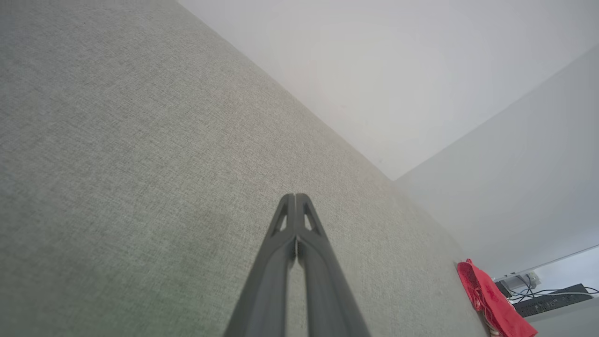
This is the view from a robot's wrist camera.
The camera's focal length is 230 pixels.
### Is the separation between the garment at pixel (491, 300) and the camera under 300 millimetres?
no

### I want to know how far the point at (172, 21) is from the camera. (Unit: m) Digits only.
0.303

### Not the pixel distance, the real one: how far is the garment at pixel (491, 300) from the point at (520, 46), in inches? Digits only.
22.1

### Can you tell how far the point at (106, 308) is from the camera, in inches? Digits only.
4.3

